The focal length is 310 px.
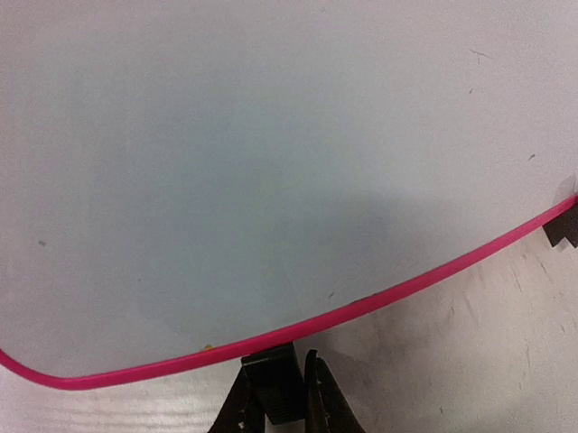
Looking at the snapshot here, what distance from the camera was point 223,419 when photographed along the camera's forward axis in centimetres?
6.3

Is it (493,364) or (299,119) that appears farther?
(493,364)

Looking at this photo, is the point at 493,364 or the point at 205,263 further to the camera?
the point at 493,364

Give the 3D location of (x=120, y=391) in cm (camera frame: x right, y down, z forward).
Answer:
(-6.0, 6.5, 9.2)

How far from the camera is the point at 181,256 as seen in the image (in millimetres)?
78

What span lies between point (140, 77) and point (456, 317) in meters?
0.136

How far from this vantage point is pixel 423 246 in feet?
0.303

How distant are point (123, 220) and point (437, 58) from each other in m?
0.094

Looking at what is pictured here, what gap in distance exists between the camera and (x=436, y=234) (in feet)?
0.302

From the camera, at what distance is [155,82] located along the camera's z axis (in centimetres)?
6.1

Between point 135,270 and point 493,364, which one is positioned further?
point 493,364

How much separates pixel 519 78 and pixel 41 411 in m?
0.219

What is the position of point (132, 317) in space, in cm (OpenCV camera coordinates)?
(-4.2, 2.8, 7.8)

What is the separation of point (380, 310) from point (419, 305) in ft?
0.056

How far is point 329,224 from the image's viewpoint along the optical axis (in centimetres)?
8.0

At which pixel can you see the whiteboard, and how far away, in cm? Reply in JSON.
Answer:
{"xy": [272, 135], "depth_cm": 7.0}

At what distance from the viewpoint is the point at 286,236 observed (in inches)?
3.13

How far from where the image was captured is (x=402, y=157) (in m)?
0.079
